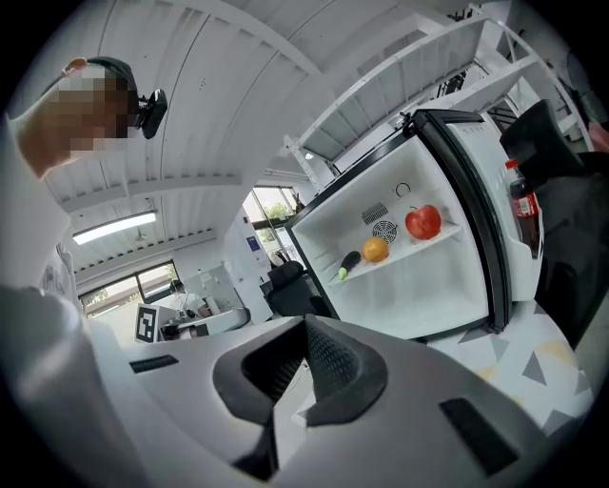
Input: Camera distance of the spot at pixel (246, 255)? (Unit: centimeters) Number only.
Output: 363.9
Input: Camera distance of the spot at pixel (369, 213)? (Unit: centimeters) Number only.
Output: 47.0
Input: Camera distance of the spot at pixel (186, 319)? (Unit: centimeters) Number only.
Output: 17.2
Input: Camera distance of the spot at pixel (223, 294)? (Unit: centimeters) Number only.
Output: 264.0
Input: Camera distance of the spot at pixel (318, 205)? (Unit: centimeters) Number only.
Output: 35.1
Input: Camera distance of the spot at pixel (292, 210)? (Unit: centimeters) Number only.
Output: 541.0
